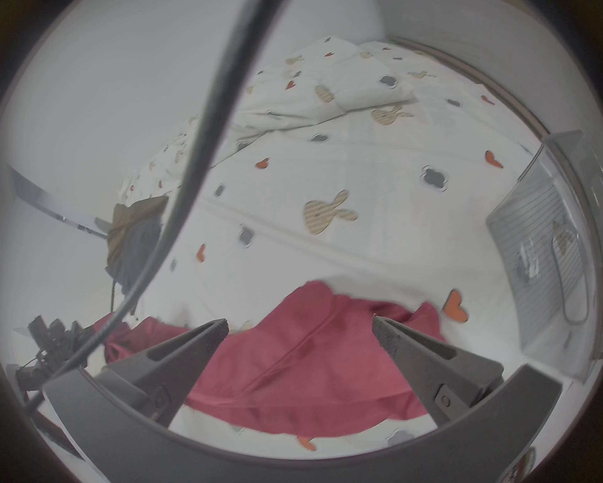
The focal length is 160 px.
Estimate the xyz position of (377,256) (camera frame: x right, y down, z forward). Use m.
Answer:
(0.100, 0.020, 0.200)

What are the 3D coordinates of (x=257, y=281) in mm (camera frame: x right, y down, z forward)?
(-72, 66, 260)

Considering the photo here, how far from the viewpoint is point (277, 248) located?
26.4 centimetres

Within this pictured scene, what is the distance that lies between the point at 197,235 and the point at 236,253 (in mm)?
167

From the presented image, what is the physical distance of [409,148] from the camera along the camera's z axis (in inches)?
8.83

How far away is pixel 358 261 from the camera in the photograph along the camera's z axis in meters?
0.208

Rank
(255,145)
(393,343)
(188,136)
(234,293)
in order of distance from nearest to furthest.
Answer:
(393,343) < (234,293) < (255,145) < (188,136)

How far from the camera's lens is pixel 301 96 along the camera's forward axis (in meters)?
0.293

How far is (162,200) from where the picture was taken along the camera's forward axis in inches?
21.16

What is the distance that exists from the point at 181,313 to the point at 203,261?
5.76 inches

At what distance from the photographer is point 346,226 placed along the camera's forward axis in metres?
0.230

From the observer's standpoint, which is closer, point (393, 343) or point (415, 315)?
point (393, 343)

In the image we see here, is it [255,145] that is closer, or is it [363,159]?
[363,159]

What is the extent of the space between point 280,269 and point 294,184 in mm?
156

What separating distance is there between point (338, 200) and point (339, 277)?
0.386ft

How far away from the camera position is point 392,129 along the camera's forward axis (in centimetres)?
24.8

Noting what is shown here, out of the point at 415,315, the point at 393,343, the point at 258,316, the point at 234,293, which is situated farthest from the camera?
the point at 234,293

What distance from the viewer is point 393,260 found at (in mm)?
191

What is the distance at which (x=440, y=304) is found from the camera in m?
0.150

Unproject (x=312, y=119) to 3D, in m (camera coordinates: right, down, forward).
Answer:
(0.025, -0.275, 0.313)

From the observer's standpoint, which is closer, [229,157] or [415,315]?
[415,315]

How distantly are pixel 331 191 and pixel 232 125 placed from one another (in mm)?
358

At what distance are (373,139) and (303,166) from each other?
144 millimetres
